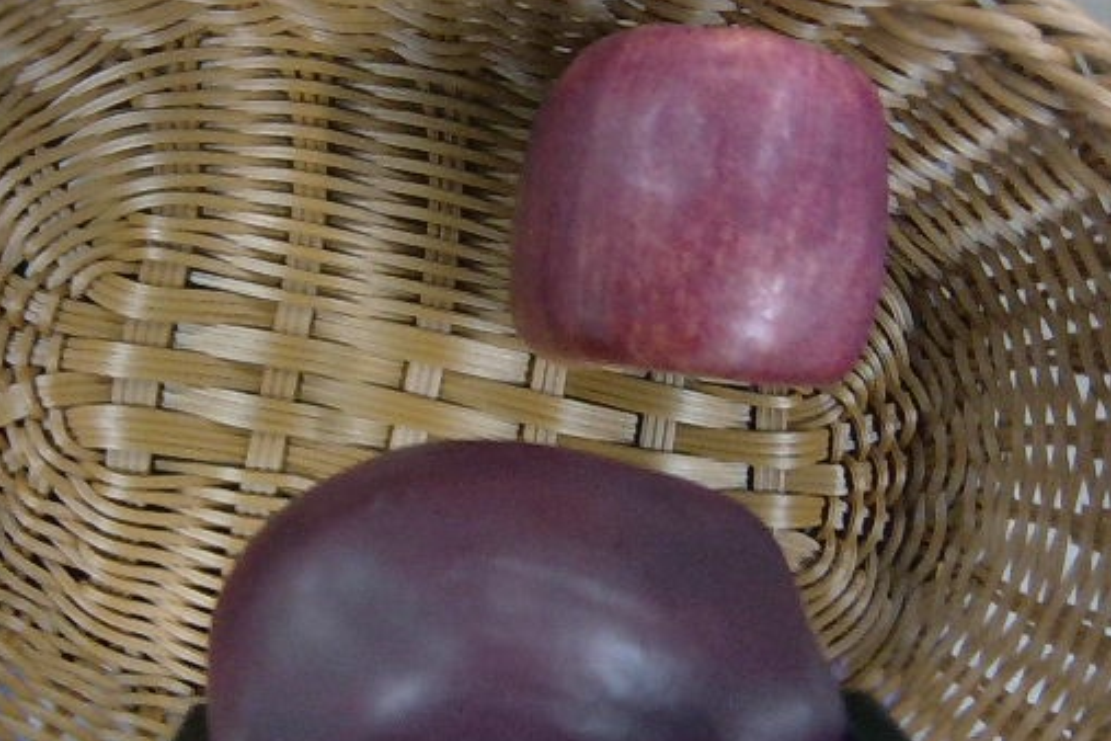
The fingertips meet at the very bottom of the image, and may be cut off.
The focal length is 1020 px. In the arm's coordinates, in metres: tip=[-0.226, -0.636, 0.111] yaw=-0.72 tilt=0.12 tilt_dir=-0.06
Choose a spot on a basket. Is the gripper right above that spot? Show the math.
Basket: pixel (134, 130)
Where the gripper would land: (524, 726)
Gap right in the picture ≈ -0.076 m
Gap up in the picture ≈ 0.111 m
Picture right, in the arm's axes = (cos(yaw), sin(yaw)) = (cos(-0.72), sin(-0.72)) = (0.752, -0.659)
Picture up, in the arm's axes = (-sin(yaw), cos(yaw)) = (0.659, 0.752)
Move = gap right × picture right + gap up × picture up = -0.076 × (0.752, -0.659) + 0.111 × (0.659, 0.752) = (0.016, 0.134) m
New position = tip + move = (-0.226, -0.636) + (0.016, 0.134) = (-0.210, -0.502) m
Distance to move = √(0.016² + 0.134²) = 0.135 m
Lined up (within 0.02 m)? 0.135 ≥ 0.02, so no
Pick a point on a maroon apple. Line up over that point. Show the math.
Maroon apple: pixel (700, 229)
Where the gripper would land: (524, 726)
Gap right in the picture ≈ 0.037 m
Gap up in the picture ≈ 0.079 m
Picture right, in the arm's axes = (cos(yaw), sin(yaw)) = (cos(-0.72), sin(-0.72)) = (0.752, -0.659)
Picture up, in the arm's axes = (-sin(yaw), cos(yaw)) = (0.659, 0.752)
Move = gap right × picture right + gap up × picture up = 0.037 × (0.752, -0.659) + 0.079 × (0.659, 0.752) = (0.080, 0.035) m
New position = tip + move = (-0.226, -0.636) + (0.080, 0.035) = (-0.146, -0.601) m
Distance to move = √(0.080² + 0.035²) = 0.087 m
Lined up to begin with (within 0.02 m)? 0.087 ≥ 0.02, so no
